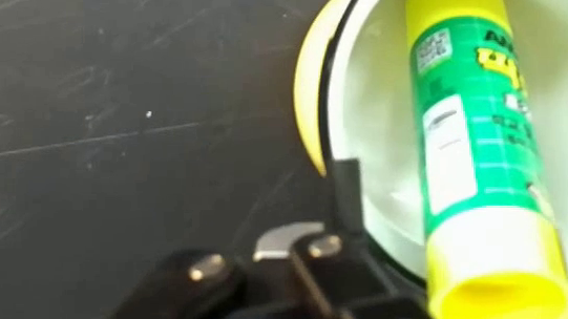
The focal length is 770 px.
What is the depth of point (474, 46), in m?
0.196
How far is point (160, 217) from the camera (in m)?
0.250
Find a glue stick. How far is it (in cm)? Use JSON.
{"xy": [500, 289], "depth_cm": 15.2}
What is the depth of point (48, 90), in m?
0.240
